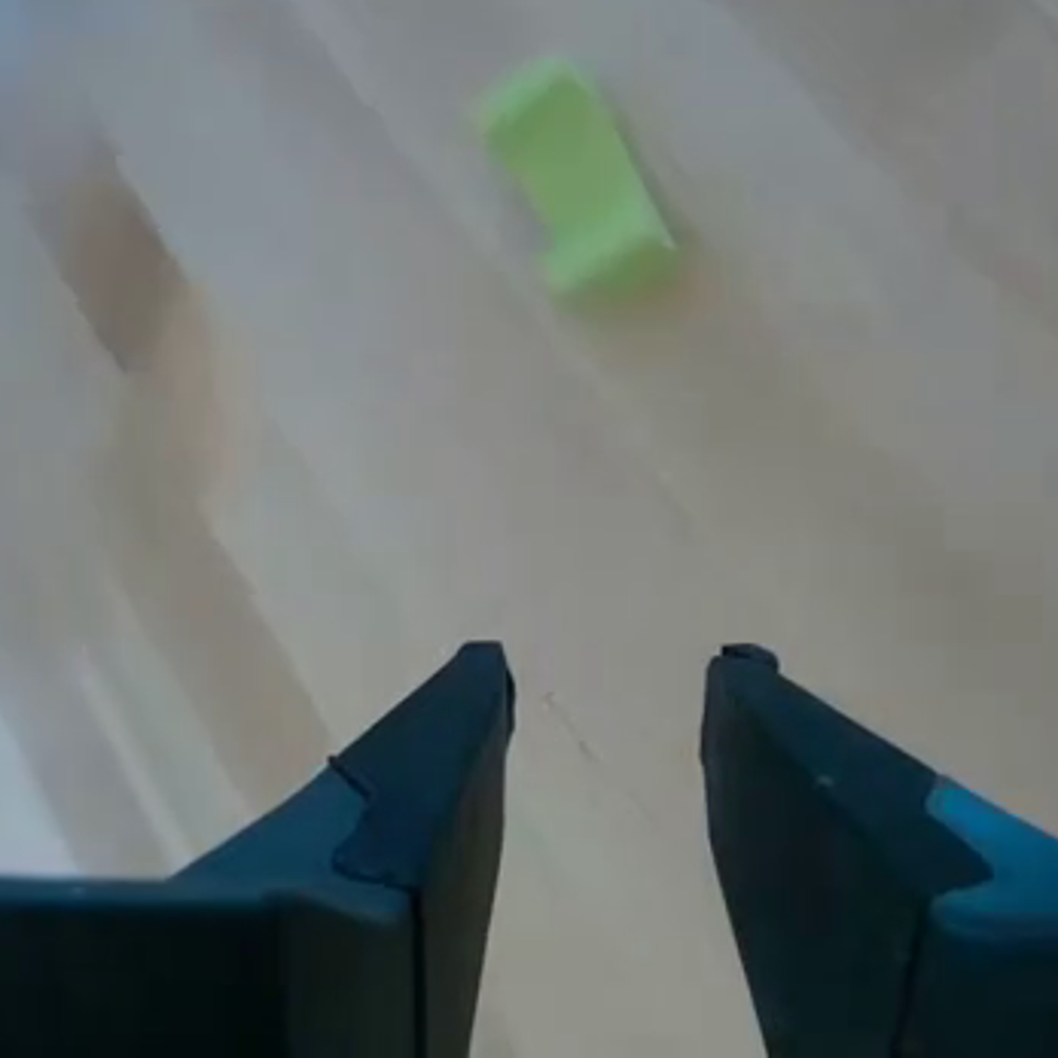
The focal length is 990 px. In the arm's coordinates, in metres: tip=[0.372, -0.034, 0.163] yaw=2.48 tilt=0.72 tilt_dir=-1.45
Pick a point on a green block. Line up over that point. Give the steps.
Green block: pixel (577, 184)
Going straight down, the gripper lands at: (903, 671)
Gap right in the picture ≈ -0.075 m
Gap up in the picture ≈ 0.137 m
Picture right, in the arm's axes = (cos(yaw), sin(yaw)) = (cos(2.48), sin(2.48)) = (-0.789, 0.614)
Picture up, in the arm's axes = (-sin(yaw), cos(yaw)) = (-0.614, -0.789)
Move = gap right × picture right + gap up × picture up = -0.075 × (-0.789, 0.614) + 0.137 × (-0.614, -0.789) = (-0.025, -0.154) m
New position = tip + move = (0.372, -0.034) + (-0.025, -0.154) = (0.347, -0.188) m
Length of the move = √((-0.025)² + (-0.154)²) = 0.156 m
Already lined up (within 0.02 m)? 0.156 ≥ 0.02, so no
